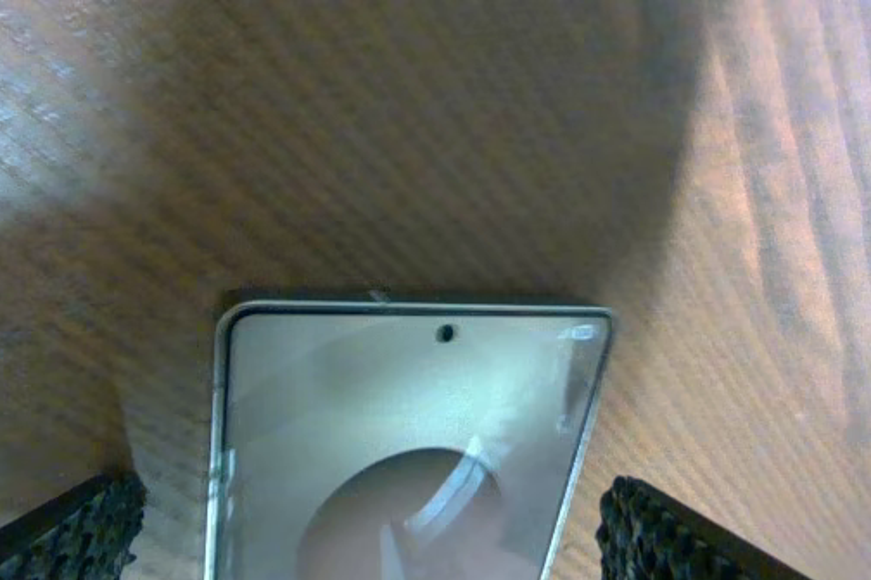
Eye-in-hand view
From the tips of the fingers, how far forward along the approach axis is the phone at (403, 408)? 19 millimeters forward.
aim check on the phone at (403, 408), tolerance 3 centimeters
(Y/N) Y.
